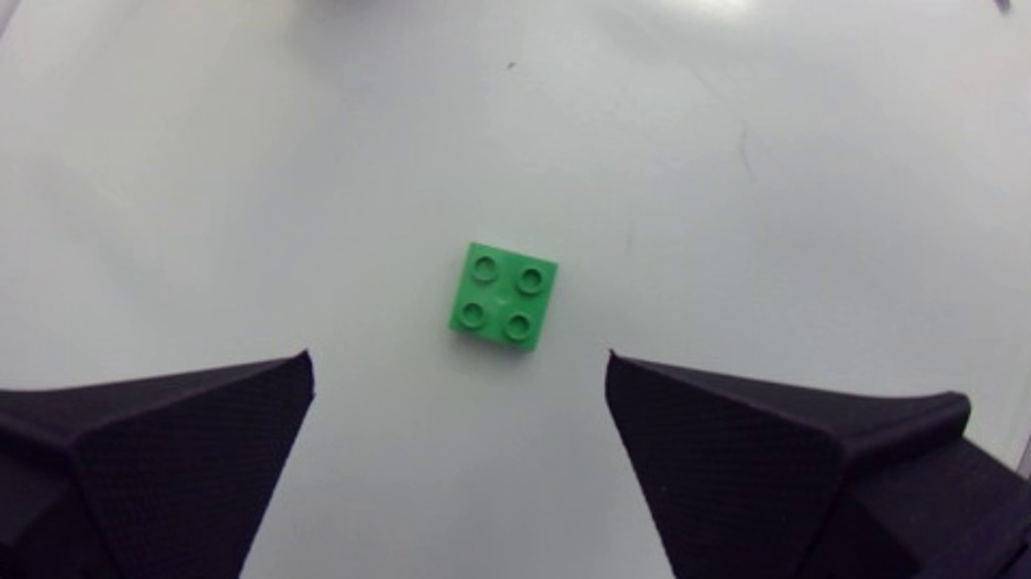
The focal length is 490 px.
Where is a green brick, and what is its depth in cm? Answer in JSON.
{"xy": [506, 295], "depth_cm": 16.5}
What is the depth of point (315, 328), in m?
0.195
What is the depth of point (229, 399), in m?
0.079
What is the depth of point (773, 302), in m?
0.168
